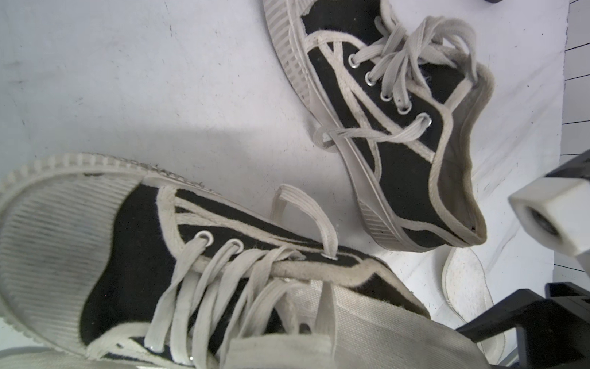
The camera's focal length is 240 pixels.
(1) What depth does the camera see the spot at pixel column 257, row 146 at, in mm? Return JSON.
Solution: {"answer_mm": 175}
(2) nearer the camera? the tongue at column 231, row 325 or the spot at pixel column 484, row 172
Return JSON.
Solution: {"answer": "tongue at column 231, row 325"}
(3) Please tell me whether the spot at pixel column 339, row 165 or the spot at pixel column 472, row 60 is farther from the camera. Return JSON.
Solution: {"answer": "spot at pixel column 339, row 165"}
(4) what depth is the spot at pixel column 177, row 62 at
(Unit: mm) Return JSON.
Solution: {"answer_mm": 147}
(5) the depth at the spot at pixel column 356, row 61, in mm? Return JSON.
Solution: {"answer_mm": 162}
(6) Tell me the distance from the viewpoint to the spot at pixel column 68, row 144. (Unit: mm) Return JSON.
Solution: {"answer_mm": 123}
(7) Q: distance between the spot at pixel column 177, row 62 and the tongue at column 231, row 325, in mm? Return JSON.
Solution: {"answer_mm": 140}
